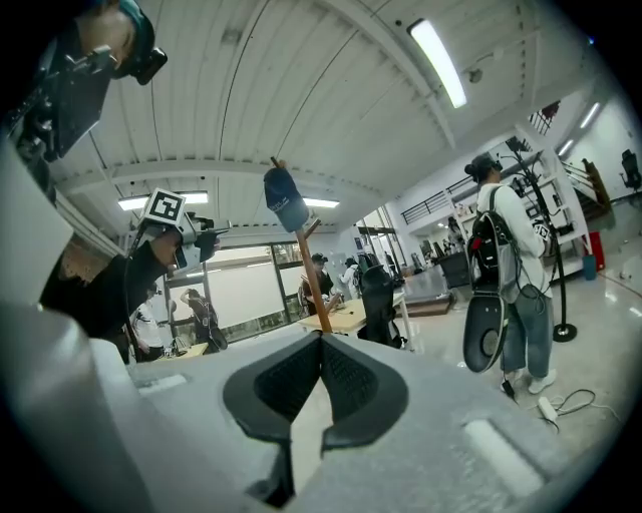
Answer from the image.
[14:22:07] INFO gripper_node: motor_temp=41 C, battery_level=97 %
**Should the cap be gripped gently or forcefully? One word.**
Gently

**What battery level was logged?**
97 %

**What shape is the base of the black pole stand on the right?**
The base is round and flat.

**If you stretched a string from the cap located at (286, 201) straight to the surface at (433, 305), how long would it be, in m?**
3.12

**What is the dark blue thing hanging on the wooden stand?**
It is a cap.

